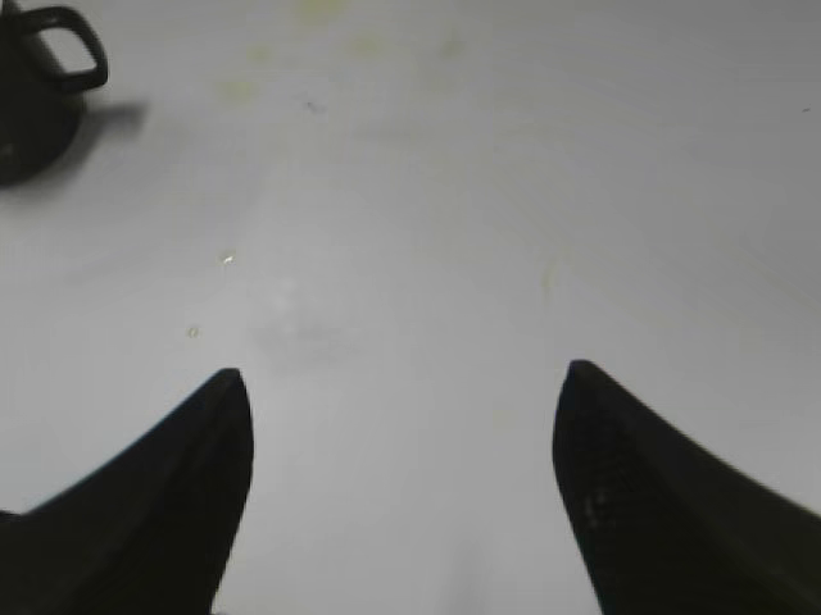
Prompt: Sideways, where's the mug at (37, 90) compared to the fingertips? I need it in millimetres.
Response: Maybe 200 millimetres to the left.

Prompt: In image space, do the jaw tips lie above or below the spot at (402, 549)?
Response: In the photo, the jaw tips are above the spot at (402, 549).

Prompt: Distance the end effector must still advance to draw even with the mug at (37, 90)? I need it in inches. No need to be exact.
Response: Around 11 inches to go.

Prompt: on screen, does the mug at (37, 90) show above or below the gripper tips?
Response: In the image, the mug at (37, 90) is above the gripper tips.

